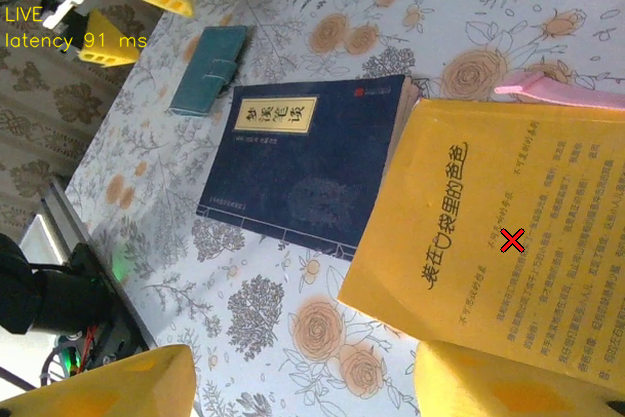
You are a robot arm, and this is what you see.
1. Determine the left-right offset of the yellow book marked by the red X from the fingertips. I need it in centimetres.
10.6 centimeters right
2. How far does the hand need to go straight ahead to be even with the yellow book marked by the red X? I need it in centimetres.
10.3 centimeters
